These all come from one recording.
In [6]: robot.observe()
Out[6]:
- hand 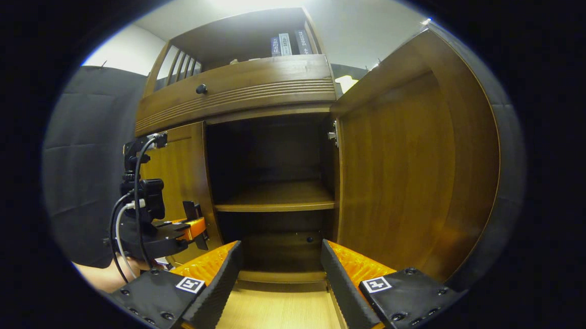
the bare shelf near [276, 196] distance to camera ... 42 centimetres
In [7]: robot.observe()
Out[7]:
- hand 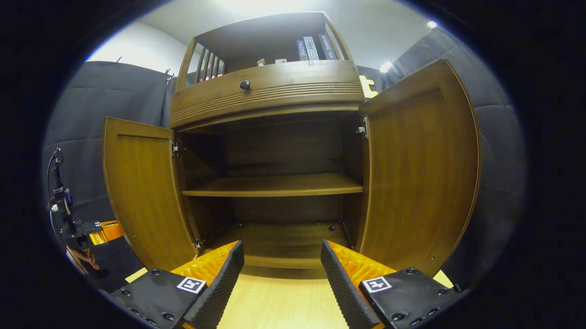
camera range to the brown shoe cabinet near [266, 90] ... 36 centimetres
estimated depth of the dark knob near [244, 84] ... 35 centimetres
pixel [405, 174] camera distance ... 20 centimetres
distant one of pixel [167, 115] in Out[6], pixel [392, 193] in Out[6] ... pixel [167, 115] in Out[6]
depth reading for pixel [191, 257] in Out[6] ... 35 centimetres
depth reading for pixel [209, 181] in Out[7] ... 60 centimetres
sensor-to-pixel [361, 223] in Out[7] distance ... 38 centimetres
